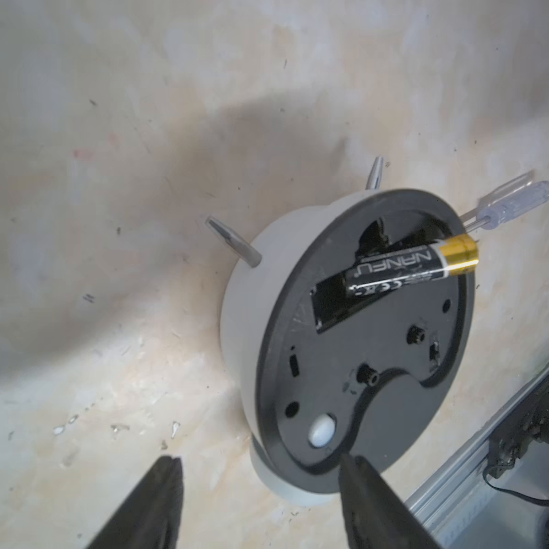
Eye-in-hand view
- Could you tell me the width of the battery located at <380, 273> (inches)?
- 0.4in
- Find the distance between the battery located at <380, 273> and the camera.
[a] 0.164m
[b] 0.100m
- b
